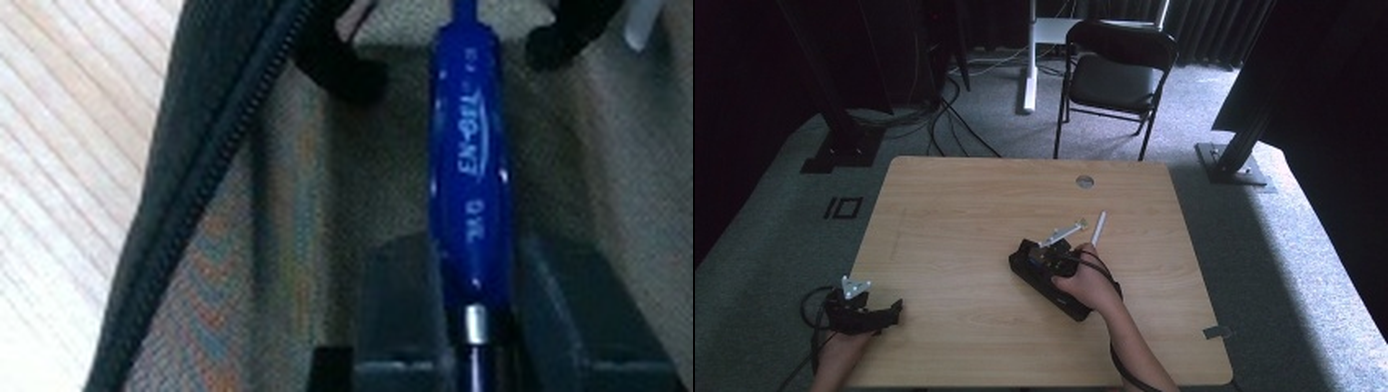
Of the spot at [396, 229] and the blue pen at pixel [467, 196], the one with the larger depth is the spot at [396, 229].
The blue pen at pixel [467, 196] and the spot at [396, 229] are 5.3 cm apart.
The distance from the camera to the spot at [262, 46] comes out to 7.8 cm.
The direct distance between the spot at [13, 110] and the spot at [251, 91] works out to 12.1 cm.
